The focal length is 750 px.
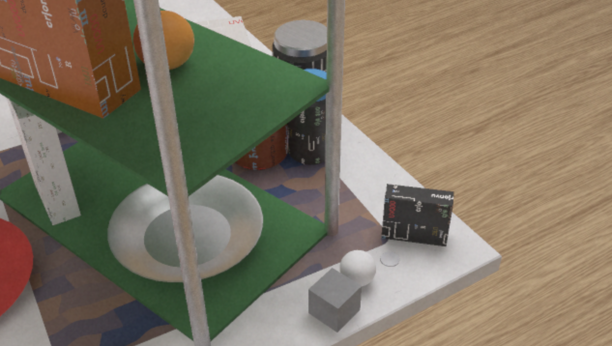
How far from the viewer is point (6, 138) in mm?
1116

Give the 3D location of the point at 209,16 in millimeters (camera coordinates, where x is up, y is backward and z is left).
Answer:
(287, -1384, 178)

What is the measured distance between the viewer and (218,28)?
4.044 ft

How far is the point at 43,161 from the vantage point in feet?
2.96

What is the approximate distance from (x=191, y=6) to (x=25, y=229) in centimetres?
60.9

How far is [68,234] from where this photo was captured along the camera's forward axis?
95.4 centimetres

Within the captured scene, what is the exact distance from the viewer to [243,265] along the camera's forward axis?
2.994ft

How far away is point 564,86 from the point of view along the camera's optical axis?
2.63 meters

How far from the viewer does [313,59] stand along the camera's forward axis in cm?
104.7

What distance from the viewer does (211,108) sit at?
2.568 ft

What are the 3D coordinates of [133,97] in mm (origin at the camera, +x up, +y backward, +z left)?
(81, -800, 184)

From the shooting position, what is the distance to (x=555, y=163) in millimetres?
2322

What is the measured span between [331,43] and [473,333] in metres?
1.25

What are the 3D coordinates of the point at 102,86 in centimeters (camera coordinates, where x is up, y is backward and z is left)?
(8.7, -75.3, 20.4)

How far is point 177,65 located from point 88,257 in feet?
0.91

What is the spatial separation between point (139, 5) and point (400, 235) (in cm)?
50.6
